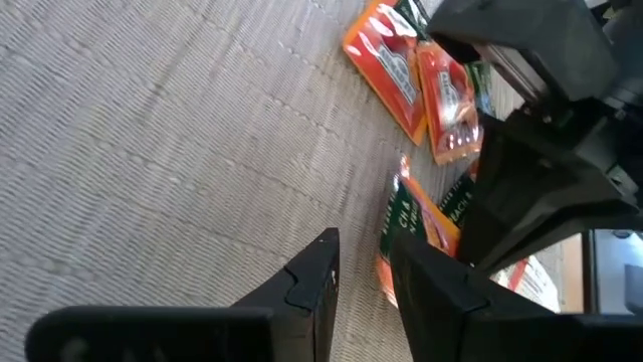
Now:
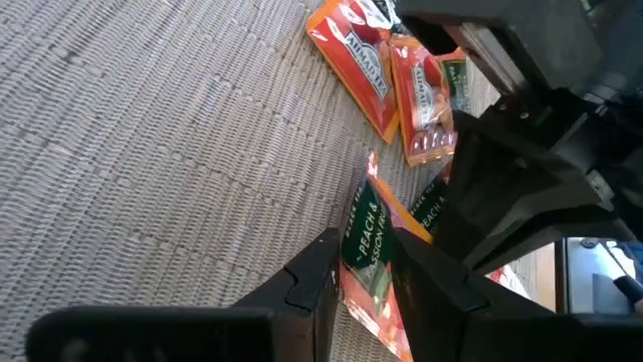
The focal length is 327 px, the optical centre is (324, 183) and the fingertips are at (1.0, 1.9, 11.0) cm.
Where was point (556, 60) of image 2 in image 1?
[575, 78]
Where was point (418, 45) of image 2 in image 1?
[443, 51]
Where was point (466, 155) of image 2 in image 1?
[492, 155]
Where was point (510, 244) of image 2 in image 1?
[535, 237]
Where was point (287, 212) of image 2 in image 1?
[332, 212]
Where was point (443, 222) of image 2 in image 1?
[469, 218]
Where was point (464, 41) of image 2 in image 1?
[490, 56]
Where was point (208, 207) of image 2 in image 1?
[268, 210]
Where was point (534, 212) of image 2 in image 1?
[558, 207]
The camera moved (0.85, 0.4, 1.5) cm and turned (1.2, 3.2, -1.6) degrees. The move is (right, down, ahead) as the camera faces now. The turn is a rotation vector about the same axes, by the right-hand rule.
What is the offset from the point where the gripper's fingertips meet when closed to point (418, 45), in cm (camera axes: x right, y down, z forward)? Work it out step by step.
Same point in image 1: (443, 51)
Lens distortion: small
With the camera's turn undone = (443, 51) rotated by (-1.2, -3.2, 1.6) degrees = (425, 64)
Shift in y = 64 - 45 = 19 px
Pixels from centre = 64 - 183 = -119 px
Depth = (focal length · move down - pixels from centre · move ahead) / shift = (327 · 0.4 - (-119) · 1.5) / 19 = (130.8 - (-178.5)) / 19 = 309.3 / 19 = 16.3 cm
Right of the camera = (x - centre x) · depth / focal length = (418 - 324) · 16.3 / 327 = 4.7 cm
Down from the camera = (y - centre y) · depth / focal length = (45 - 183) · 16.3 / 327 = -6.9 cm
Offset = (right, down, depth) - fingertips = (4.7, -6.9, 16.3) - (1.0, 1.9, 11.0) = (3.7, -8.8, 5.3) cm
Would closing now pinch that exact spot? no
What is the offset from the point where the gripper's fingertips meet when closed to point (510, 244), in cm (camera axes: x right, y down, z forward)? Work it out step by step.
Same point in image 1: (535, 237)
Lens distortion: small
With the camera's turn undone = (535, 237) rotated by (-1.2, -3.2, 1.6) degrees = (509, 248)
Shift in y = 248 - 244 = 4 px, too small to triangulate
Depth by eye ≈ 14.8 cm
Right of the camera = (x - centre x) · depth / focal length = (510 - 324) · 14.8 / 327 = 8.4 cm
Down from the camera = (y - centre y) · depth / focal length = (244 - 183) · 14.8 / 327 = 2.8 cm
Offset = (right, down, depth) - fingertips = (8.4, 2.8, 14.8) - (1.0, 1.9, 11.0) = (7.4, 0.9, 3.8) cm
Would closing now pinch that exact spot? no
